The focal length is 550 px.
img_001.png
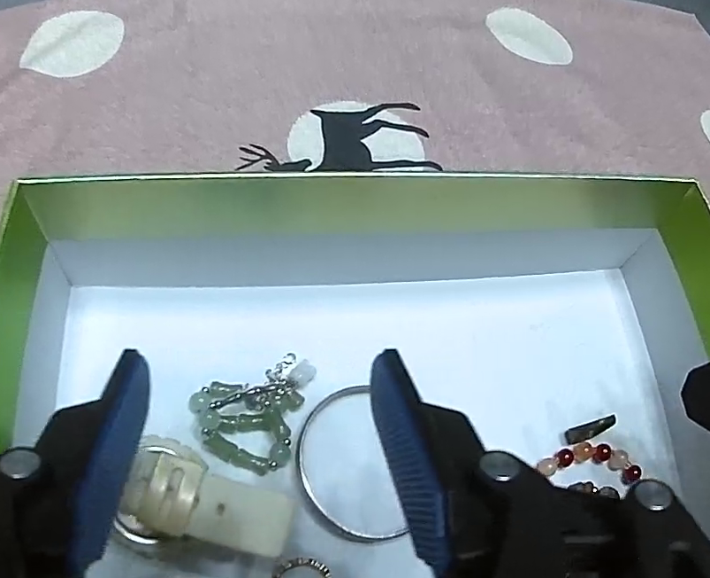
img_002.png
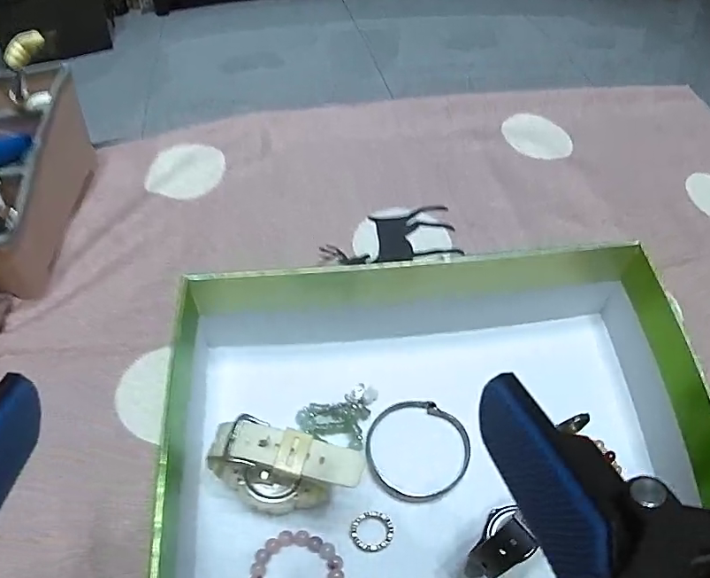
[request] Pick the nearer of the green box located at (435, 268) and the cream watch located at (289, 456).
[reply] The cream watch.
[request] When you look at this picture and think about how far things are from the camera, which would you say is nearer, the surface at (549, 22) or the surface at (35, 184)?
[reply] The surface at (35, 184).
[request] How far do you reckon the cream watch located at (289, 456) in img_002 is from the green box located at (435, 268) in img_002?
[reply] Roughly 12.6 centimeters.
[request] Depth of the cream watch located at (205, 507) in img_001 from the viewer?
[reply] Roughly 13.2 centimeters.
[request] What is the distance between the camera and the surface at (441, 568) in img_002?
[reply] Roughly 25.9 centimeters.
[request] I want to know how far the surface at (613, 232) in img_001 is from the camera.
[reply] Roughly 23.0 centimeters.
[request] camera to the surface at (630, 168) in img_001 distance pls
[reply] Roughly 31.1 centimeters.
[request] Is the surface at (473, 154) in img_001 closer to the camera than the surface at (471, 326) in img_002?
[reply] Yep.
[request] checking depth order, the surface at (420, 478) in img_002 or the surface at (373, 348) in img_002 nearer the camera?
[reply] The surface at (420, 478) in img_002.
